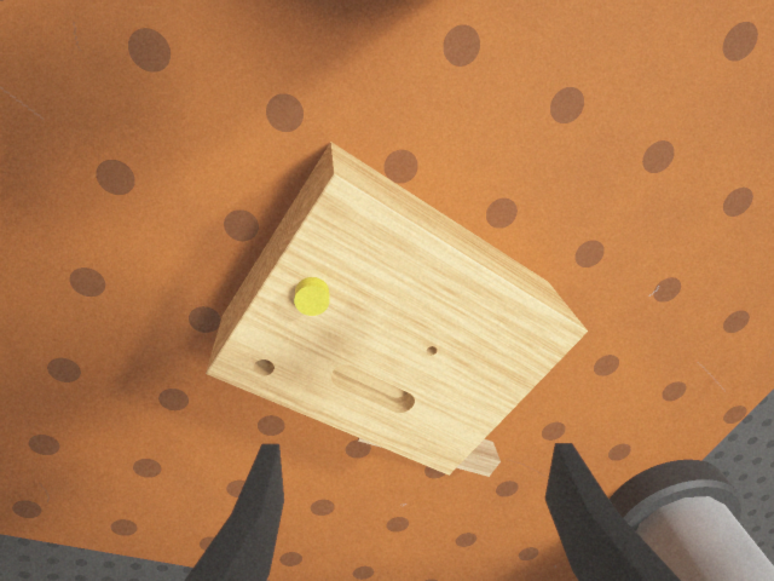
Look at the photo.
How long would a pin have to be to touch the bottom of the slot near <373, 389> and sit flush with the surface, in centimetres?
1 centimetre.

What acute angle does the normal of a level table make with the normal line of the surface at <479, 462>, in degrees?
1°.

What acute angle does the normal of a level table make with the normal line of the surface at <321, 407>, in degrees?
0°.

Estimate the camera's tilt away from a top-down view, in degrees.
30°.

